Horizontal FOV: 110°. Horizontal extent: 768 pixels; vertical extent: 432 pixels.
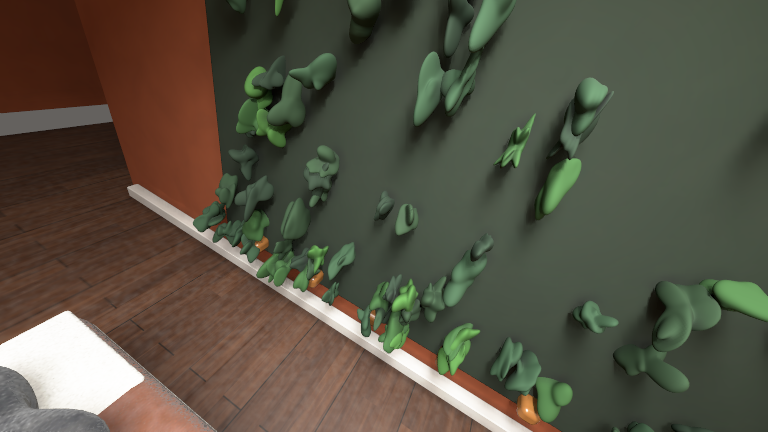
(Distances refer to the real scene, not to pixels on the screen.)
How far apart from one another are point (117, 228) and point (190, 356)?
1.353 meters

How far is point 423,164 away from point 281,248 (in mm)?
950

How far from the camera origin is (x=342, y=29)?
3.333 ft

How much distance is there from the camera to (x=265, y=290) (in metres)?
2.049

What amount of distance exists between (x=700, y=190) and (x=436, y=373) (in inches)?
61.74

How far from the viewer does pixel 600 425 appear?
1280mm

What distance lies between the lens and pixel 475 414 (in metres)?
1.651

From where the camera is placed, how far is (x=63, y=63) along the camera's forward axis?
3224 millimetres

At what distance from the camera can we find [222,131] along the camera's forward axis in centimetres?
155.1

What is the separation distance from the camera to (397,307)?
3.943ft

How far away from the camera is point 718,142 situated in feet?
2.356

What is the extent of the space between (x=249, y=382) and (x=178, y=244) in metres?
1.300

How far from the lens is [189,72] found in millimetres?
1591

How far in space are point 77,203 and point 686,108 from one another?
3.683 m

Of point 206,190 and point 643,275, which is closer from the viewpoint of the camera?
point 643,275

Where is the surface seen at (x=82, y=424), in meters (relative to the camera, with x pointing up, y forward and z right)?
(-0.489, 0.641, -0.707)

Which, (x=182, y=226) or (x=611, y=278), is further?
(x=182, y=226)

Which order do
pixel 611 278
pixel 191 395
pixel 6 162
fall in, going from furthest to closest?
pixel 6 162, pixel 191 395, pixel 611 278

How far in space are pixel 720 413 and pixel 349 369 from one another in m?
1.659

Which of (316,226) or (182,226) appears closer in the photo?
(316,226)

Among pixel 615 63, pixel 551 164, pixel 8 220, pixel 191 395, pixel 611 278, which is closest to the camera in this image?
pixel 615 63

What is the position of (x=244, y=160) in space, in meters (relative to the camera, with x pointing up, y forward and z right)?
(0.289, 1.422, -0.726)

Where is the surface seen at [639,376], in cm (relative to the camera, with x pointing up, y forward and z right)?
(-64.1, 109.2, 102.0)
